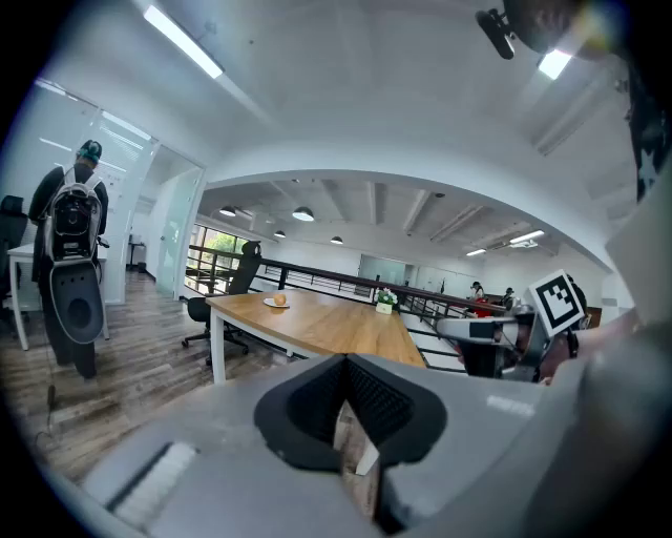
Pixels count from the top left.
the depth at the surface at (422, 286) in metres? I'd say 6.14 m.
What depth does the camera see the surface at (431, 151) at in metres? Close to 1.34 m.
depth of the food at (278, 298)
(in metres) I'd say 0.81 m.
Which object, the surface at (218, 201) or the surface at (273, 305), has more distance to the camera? Looks like the surface at (218, 201).
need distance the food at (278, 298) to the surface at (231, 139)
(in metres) I'd say 3.53 m.
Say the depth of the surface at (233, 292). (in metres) Roughly 1.44 m.
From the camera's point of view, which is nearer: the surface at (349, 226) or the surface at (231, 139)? That's the surface at (231, 139).
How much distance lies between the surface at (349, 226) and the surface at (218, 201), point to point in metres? approx 5.34 m
